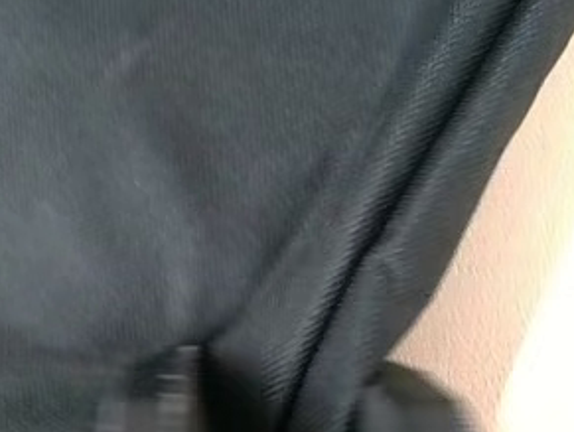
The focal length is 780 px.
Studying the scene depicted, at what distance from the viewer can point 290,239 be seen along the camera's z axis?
9.7 cm

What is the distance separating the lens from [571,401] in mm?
101

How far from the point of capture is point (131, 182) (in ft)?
0.334

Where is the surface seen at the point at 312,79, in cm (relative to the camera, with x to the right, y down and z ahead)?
(0.3, -1.7, 10.6)

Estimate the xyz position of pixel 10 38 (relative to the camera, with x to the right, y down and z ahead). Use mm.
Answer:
(-40, -25, 110)

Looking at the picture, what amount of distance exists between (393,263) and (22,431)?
0.050 m

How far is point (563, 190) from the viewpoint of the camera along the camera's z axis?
11.6 centimetres

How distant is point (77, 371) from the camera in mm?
95

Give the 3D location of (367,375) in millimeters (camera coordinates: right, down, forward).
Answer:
(9, 18, 86)

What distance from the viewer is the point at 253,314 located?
0.306ft

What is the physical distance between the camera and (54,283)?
0.321 feet

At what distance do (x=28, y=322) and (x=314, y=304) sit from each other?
3.7 cm

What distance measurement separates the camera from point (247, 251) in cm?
9.8

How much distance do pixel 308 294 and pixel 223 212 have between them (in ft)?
0.057

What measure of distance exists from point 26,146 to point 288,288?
0.042 m

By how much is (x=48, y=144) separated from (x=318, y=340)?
1.82 inches

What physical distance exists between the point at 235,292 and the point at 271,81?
2.9 centimetres

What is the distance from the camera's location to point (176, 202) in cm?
10.0
